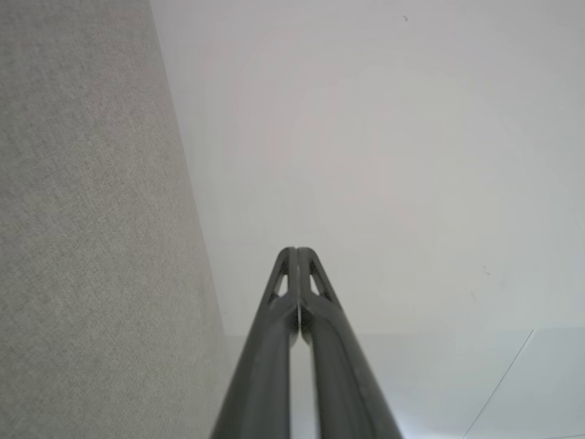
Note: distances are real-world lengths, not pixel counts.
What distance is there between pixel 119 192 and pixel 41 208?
7.1 centimetres

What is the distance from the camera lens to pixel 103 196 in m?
0.220

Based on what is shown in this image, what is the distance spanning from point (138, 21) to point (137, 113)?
9.6cm

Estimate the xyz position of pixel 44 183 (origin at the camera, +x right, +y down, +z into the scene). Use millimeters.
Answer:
(-141, -20, 171)

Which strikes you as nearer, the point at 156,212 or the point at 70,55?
the point at 70,55

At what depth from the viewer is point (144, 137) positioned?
11.04 inches

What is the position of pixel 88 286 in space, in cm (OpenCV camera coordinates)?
(-13.6, 4.5, 20.3)

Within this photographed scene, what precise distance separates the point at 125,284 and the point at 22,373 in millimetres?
92

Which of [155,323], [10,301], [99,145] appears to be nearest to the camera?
[10,301]

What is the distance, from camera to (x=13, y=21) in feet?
0.491

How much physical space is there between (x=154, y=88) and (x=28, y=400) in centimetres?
27.7

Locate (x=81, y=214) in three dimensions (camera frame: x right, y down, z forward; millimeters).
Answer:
(-138, -3, 197)

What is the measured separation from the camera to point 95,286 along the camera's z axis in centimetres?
21.0

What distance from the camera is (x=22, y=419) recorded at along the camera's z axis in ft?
0.518

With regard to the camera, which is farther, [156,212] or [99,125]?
[156,212]

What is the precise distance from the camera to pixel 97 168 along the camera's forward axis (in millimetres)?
215

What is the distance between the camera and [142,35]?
11.31 inches

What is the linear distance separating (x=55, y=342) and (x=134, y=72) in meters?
0.225

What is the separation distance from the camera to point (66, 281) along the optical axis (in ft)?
0.606

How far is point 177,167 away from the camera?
1.183ft

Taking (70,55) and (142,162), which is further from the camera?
(142,162)

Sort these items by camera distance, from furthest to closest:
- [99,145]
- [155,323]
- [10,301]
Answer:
1. [155,323]
2. [99,145]
3. [10,301]

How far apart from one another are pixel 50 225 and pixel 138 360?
14.5cm
